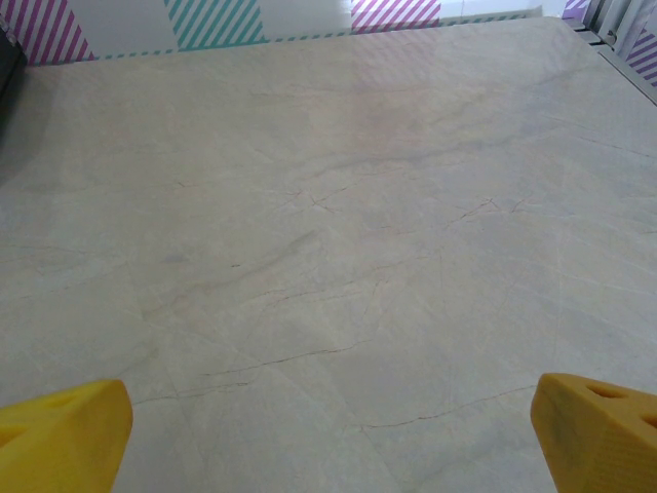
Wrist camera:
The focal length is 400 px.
From the viewpoint of this photo, the surface at <113, 473> is 9cm away.
The surface at <525, 136> sits 26cm from the camera.
The surface at <40, 368> appears at a camera distance of 18cm.
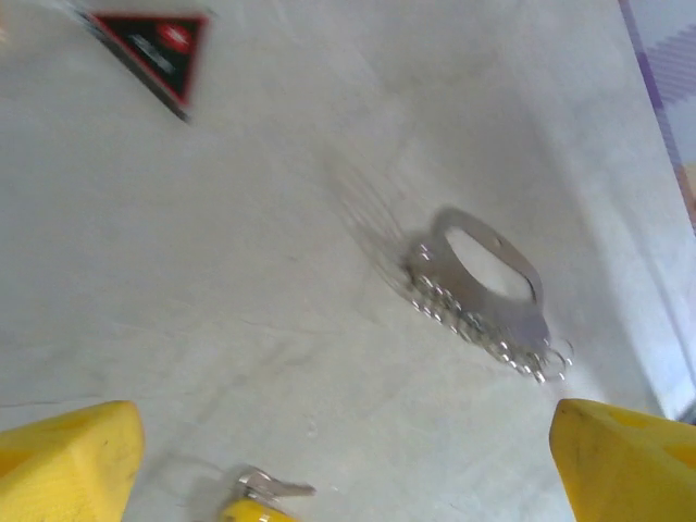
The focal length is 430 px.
From the viewpoint of this photo, the surface at <222, 349> is 21cm away.
The surface at <596, 496> sits 8cm from the camera.
The surface at <270, 182> appears at a camera distance of 24cm.
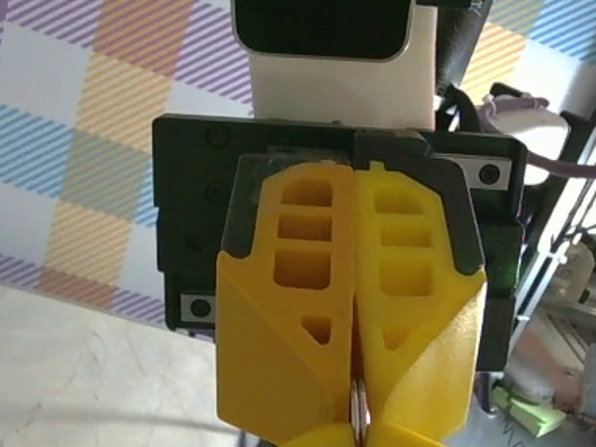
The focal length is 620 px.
From the viewpoint of this photo, the surface at <402, 184> is 13cm away.
The surface at <79, 151> sits 71cm from the camera.
The surface at <118, 74> appears at a camera distance of 68cm.
